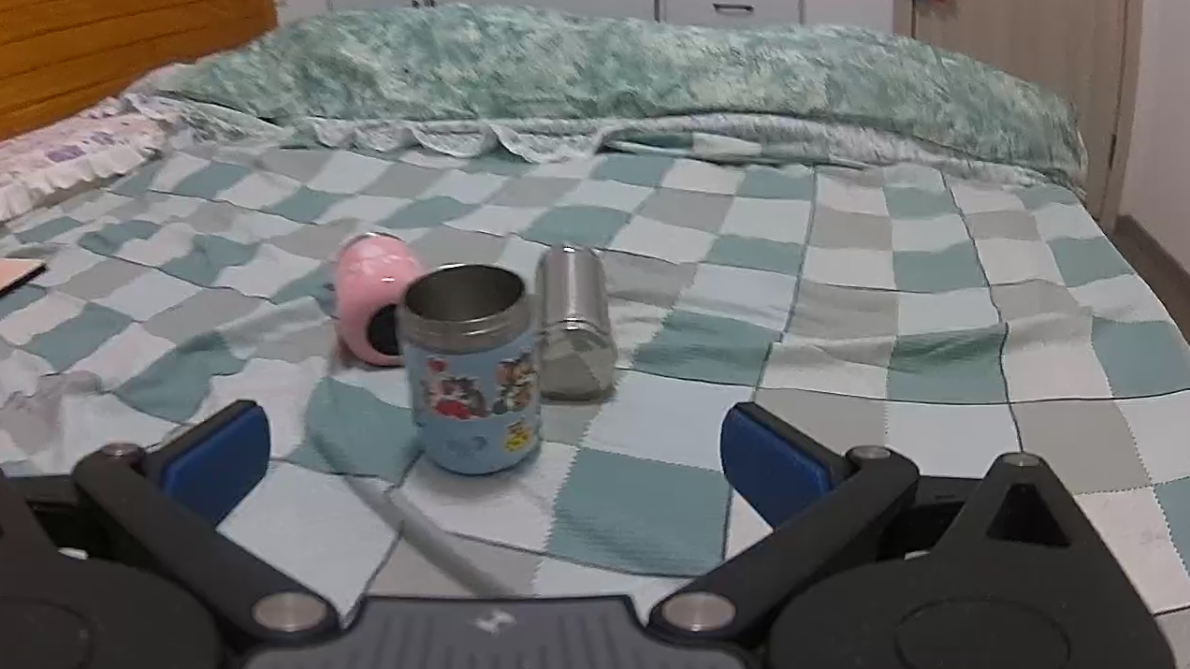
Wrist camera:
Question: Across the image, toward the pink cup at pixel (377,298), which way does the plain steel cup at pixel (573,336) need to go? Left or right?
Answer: left

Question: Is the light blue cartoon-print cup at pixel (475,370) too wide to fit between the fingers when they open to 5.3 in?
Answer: no

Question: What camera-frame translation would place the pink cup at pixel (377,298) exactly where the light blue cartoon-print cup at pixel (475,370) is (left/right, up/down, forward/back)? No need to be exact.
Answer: right: 3 in, down: 1 in and back: 5 in

